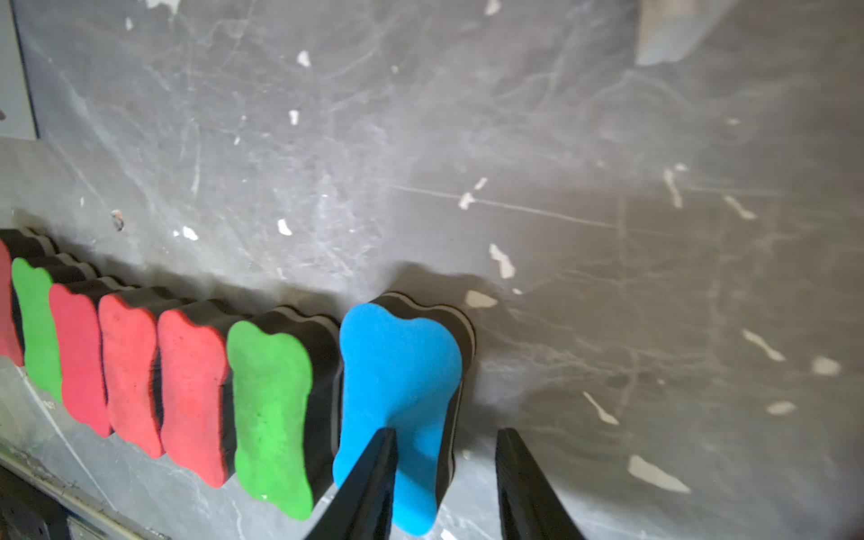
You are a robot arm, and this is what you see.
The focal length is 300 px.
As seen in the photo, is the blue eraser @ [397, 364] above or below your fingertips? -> above
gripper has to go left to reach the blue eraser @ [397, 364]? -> yes
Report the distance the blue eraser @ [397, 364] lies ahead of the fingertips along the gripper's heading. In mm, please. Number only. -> 7
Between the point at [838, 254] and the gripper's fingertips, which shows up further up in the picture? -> the point at [838, 254]
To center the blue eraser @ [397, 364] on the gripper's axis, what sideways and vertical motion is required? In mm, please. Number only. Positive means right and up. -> (-14, 24)
